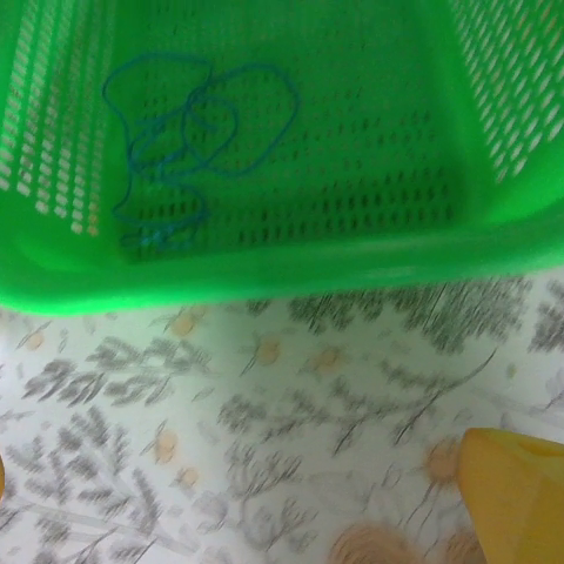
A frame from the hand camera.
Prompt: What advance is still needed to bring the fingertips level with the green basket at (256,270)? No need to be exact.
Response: 6 cm

